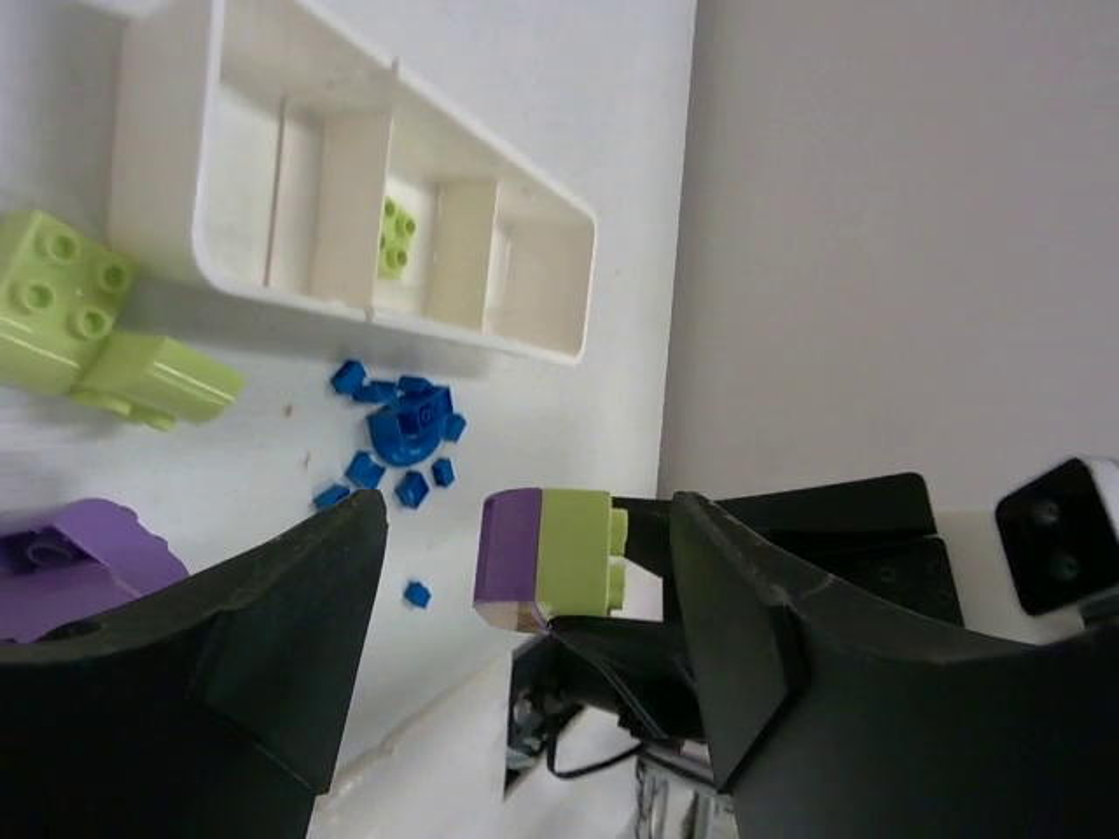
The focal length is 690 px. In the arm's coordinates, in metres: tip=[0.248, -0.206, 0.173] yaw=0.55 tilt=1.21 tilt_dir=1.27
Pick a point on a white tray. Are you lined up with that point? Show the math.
White tray: at (166, 175)
Spot straight below the gripper: (78, 427)
Gap right in the image ≈ 0.014 m
Gap up in the image ≈ 0.078 m
Image right, in the arm's axes = (cos(yaw), sin(yaw)) = (cos(0.55), sin(0.55)) = (0.853, 0.523)
Image up, in the arm's axes = (-sin(yaw), cos(yaw)) = (-0.523, 0.853)
Move = gap right * image right + gap up * image up = 0.014 * (0.853, 0.523) + 0.078 * (-0.523, 0.853) = (-0.029, 0.074) m
Goal = tip + move = (0.248, -0.206) + (-0.029, 0.074) = (0.219, -0.132) m
Length of the move = sqrt((-0.029)^2 + 0.074^2) = 0.079 m
Lined up (within 0.02 m)? 0.079 >= 0.02, so no
